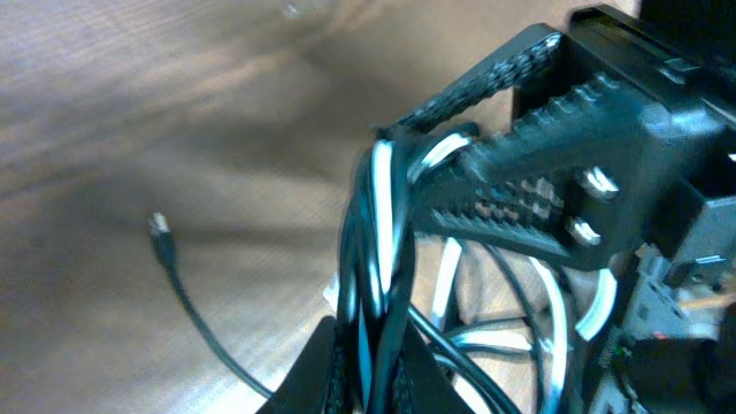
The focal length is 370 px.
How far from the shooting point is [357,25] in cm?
37.9

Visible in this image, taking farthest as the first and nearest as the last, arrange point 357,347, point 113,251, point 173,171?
point 173,171
point 113,251
point 357,347

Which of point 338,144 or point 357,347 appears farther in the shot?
point 338,144

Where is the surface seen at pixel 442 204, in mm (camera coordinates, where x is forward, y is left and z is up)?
(122, -23, 1)

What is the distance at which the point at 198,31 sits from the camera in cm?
30.9

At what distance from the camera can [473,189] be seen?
115mm

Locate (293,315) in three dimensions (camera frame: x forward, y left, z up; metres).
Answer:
(0.262, 0.055, -0.076)

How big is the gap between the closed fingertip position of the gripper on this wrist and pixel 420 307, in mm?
218

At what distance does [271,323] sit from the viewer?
255 mm

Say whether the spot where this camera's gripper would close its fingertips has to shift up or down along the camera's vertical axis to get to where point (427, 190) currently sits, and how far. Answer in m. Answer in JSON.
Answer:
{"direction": "up", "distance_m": 0.039}

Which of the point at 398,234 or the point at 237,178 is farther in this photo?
the point at 237,178

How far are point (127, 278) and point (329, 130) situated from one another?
0.186 meters

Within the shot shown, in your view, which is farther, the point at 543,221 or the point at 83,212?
the point at 83,212

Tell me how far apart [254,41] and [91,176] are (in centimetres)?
17.1

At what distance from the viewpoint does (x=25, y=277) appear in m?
0.213

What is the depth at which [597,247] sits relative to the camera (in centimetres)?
12.1

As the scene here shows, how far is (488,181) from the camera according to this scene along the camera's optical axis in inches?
4.39

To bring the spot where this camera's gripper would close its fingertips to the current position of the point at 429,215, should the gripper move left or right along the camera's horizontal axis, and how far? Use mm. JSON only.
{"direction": "right", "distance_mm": 21}

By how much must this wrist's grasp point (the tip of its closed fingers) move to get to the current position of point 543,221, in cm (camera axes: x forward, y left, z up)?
(3.1, -5.9, 2.9)

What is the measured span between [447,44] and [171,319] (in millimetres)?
382

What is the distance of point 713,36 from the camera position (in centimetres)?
11.7

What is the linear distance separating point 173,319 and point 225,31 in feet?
0.778

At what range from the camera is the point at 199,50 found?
0.304 metres

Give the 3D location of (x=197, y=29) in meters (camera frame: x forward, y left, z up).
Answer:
(0.309, 0.145, 0.149)

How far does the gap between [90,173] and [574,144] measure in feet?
0.918

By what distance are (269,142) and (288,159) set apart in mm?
20

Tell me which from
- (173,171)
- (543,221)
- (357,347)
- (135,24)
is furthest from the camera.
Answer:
(135,24)
